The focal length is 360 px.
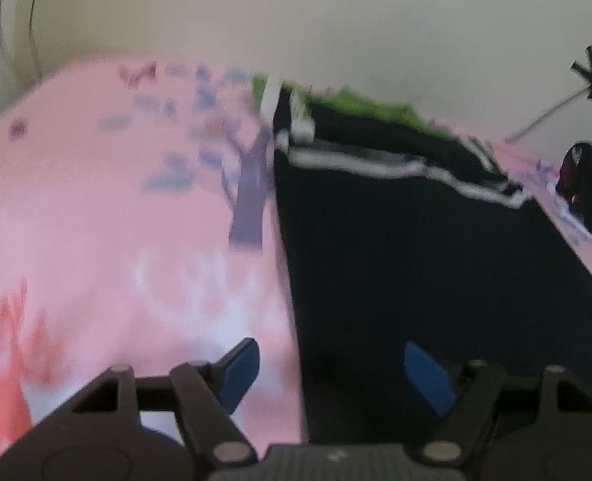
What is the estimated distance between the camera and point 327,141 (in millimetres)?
386

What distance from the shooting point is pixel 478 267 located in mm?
290

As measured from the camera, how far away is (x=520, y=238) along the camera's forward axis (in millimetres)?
354

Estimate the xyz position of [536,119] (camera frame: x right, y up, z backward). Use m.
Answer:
(0.475, 0.256, -0.562)

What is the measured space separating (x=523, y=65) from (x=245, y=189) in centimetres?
57.0

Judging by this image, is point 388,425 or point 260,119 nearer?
point 388,425

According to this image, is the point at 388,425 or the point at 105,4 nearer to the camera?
the point at 388,425

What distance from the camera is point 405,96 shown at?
553 millimetres

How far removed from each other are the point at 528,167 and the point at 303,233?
60.3cm

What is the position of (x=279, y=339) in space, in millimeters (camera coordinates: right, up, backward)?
(-10, -55, -191)

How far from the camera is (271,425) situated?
154 millimetres

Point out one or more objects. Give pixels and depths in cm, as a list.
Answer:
- small black sweater (424, 249): 28.6 cm

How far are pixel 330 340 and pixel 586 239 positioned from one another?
0.509 meters

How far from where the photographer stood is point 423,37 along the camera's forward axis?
47.7 centimetres

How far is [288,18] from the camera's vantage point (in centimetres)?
46.0

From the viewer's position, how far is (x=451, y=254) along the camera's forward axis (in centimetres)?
29.0

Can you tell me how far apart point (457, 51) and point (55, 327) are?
2.079 feet

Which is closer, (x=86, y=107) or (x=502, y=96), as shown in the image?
(x=86, y=107)
